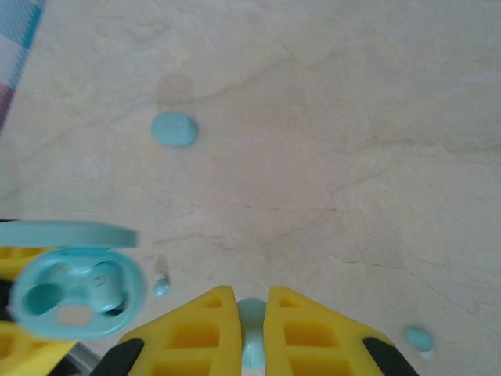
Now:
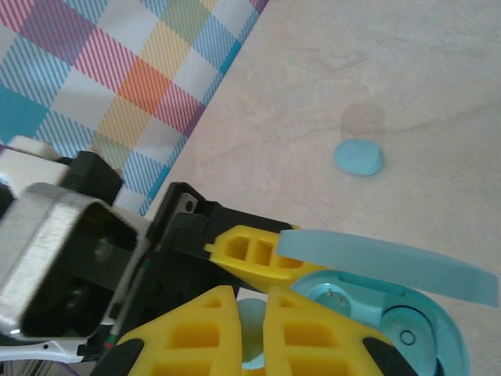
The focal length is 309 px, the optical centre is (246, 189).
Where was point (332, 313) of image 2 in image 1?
on the gripper
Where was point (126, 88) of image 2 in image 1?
out of view
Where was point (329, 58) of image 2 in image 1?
[135, 27]
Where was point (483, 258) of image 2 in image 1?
[279, 201]
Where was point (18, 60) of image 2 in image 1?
out of view
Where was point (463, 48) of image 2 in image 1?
[245, 14]
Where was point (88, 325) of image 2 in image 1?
out of view
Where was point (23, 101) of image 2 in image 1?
out of view
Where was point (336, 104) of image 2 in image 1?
[149, 77]
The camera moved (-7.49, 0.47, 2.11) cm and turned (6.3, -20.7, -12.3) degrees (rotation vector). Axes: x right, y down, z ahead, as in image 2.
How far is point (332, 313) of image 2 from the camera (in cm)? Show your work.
Match in image 1: it moves with the camera, so can't triangulate
Depth ≈ 7.3 cm
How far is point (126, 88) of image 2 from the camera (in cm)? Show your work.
Match in image 1: out of view, so can't triangulate
Depth ≈ 62.8 cm
